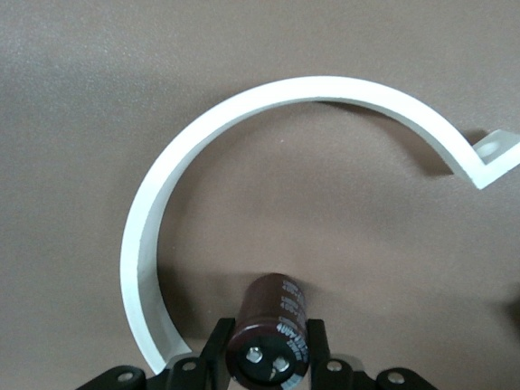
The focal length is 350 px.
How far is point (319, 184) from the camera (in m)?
0.155
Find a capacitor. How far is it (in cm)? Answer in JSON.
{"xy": [268, 353], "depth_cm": 12.9}
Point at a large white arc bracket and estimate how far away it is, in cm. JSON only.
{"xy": [481, 163], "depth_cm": 12.9}
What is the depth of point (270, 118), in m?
0.147
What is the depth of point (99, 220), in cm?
15.5
